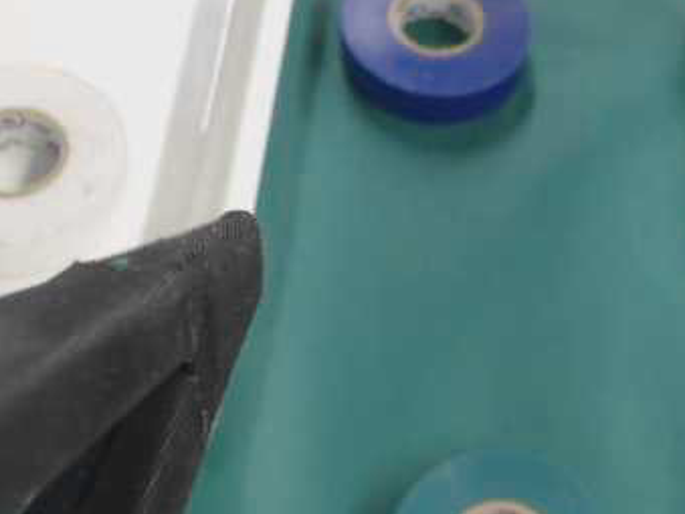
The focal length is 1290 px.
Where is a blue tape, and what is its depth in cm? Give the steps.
Pixel: (413, 83)
Edges: (342, 34), (528, 34)
Apparent span = 528 - 342 = 186 px
Actual span: about 7.1 cm
Depth = focal length * actual span / apparent span = 1290 * 7.1 / 186 = 49.2 cm
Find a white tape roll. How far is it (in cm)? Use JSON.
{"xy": [13, 156], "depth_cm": 45.3}
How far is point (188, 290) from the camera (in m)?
0.139
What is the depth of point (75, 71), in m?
0.484
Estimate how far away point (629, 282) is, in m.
0.464
